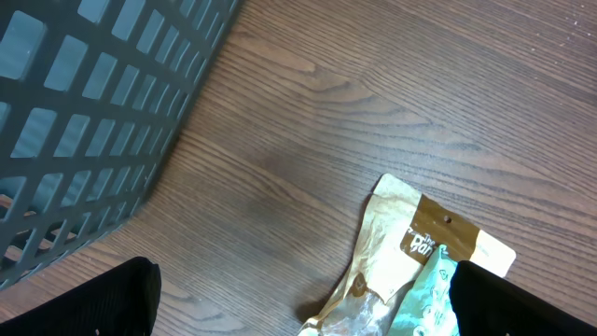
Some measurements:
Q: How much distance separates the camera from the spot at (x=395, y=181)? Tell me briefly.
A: The spot at (x=395, y=181) is at a depth of 12.3 inches.
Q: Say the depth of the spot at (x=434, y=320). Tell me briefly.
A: Along the camera's viewing axis, the spot at (x=434, y=320) is 10.3 inches out.
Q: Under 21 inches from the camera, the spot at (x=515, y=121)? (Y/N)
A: Y
